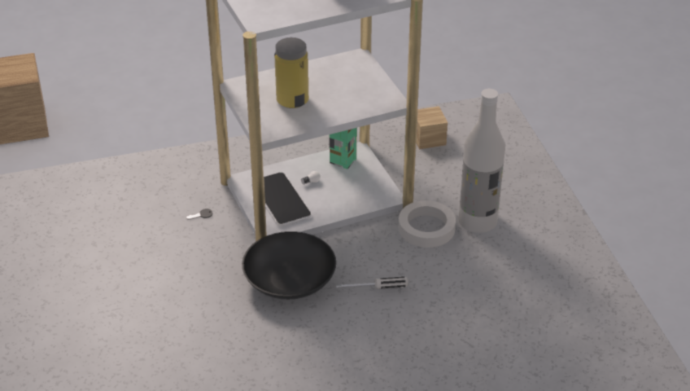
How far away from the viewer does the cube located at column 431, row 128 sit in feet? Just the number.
8.4
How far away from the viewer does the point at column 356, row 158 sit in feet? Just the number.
8.3
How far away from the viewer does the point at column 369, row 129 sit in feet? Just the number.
8.4
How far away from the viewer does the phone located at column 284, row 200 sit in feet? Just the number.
7.9
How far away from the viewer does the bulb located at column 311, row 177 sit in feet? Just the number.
8.1
